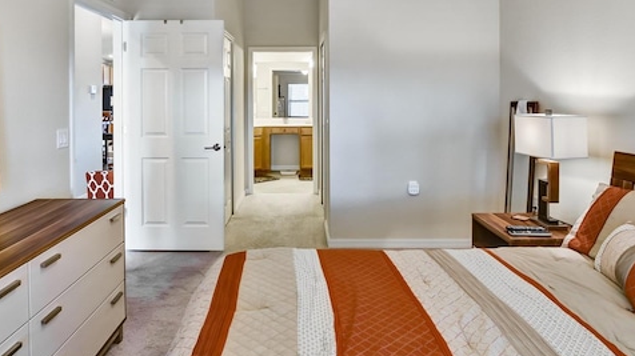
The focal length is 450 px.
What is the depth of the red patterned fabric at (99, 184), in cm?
309.4
